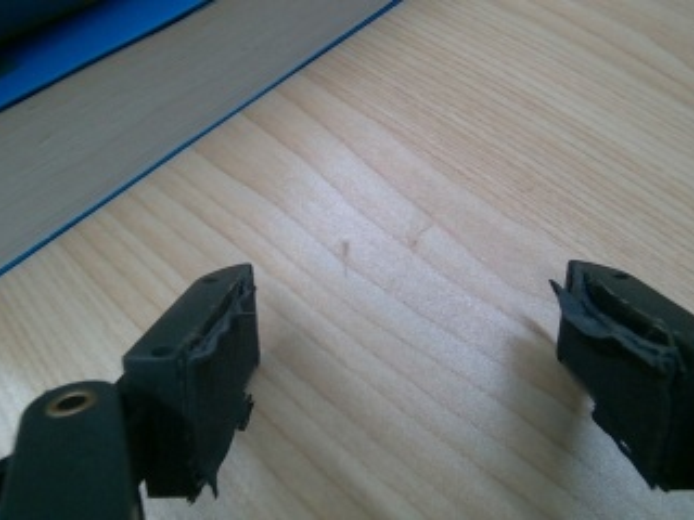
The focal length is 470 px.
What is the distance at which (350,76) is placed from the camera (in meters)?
0.15

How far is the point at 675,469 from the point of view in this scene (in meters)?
0.06

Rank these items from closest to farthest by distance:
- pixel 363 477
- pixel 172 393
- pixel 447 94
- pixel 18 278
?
pixel 172 393, pixel 363 477, pixel 18 278, pixel 447 94

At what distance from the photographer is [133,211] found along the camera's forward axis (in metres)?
0.13

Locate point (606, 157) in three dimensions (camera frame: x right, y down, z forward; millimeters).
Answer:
(75, -30, 132)

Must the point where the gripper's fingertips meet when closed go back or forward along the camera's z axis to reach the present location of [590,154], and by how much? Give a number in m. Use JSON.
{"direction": "forward", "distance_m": 0.020}

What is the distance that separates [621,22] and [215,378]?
18.0cm

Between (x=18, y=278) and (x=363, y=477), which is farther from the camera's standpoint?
(x=18, y=278)

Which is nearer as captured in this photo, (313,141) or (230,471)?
(230,471)

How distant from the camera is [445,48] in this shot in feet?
0.52

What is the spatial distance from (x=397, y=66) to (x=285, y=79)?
0.04 m

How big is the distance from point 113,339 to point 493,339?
0.284 ft

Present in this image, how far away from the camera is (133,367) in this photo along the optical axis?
6.5cm

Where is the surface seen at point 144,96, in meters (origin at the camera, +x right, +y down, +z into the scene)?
(-0.050, -0.041, 0.119)

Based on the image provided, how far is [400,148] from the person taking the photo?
5.34 inches

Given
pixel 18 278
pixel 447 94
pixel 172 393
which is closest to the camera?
pixel 172 393

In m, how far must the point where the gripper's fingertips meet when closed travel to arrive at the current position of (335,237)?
0.02

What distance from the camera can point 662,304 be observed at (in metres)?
0.07

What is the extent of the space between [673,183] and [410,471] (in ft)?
0.35

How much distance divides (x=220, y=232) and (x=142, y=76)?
0.04 meters

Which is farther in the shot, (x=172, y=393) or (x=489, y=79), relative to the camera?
(x=489, y=79)

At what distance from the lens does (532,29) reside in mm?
162

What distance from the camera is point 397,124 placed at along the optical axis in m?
0.14

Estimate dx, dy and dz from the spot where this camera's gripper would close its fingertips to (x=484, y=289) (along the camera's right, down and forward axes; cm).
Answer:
(1.9, -0.1, 0.0)

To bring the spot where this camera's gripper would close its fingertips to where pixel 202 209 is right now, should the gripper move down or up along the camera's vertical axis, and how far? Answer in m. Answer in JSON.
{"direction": "up", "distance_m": 0.022}

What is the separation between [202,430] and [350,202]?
2.91 inches

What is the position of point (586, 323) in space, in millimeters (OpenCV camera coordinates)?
(42, 11, 79)
